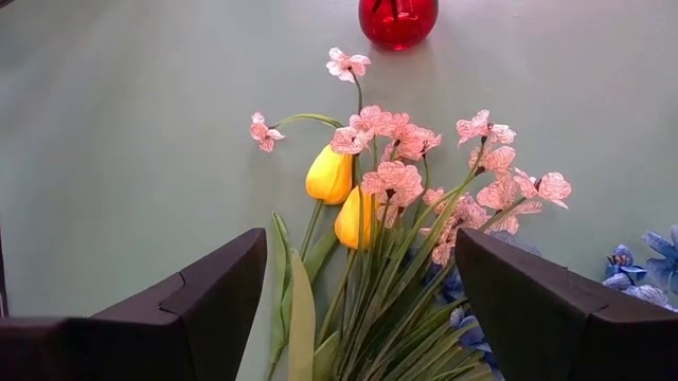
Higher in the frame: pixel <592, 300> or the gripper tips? In the frame, the gripper tips appear higher than pixel <592, 300>.
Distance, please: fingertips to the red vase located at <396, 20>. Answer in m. The fingertips are 0.245 metres from the red vase located at <396, 20>.
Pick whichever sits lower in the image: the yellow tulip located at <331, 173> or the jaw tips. In the image, the jaw tips appear lower than the yellow tulip located at <331, 173>.
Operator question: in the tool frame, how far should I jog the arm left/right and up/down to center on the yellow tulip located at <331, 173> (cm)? To line the gripper up with the yellow tulip located at <331, 173> in its own frame, it should move 1.6 centimetres left and 2.1 centimetres down.
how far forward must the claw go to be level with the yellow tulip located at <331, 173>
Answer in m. 0.140 metres in the pointing direction.
